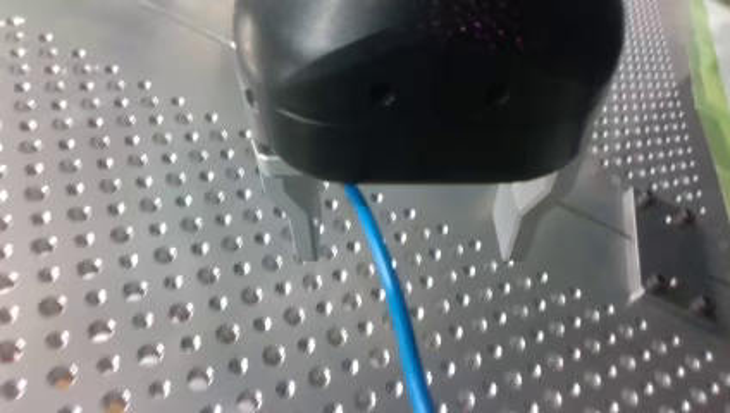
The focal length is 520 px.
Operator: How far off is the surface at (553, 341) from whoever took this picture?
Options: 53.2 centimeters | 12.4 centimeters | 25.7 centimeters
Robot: 25.7 centimeters
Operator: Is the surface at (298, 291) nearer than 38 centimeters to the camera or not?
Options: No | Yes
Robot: Yes
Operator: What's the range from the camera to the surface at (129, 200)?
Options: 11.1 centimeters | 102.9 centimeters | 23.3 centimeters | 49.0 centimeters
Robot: 23.3 centimeters
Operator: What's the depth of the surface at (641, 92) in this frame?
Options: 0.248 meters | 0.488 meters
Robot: 0.488 meters
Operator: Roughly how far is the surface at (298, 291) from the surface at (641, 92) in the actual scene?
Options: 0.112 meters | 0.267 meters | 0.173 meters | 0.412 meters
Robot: 0.412 meters
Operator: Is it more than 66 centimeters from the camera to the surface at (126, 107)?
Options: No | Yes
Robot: No
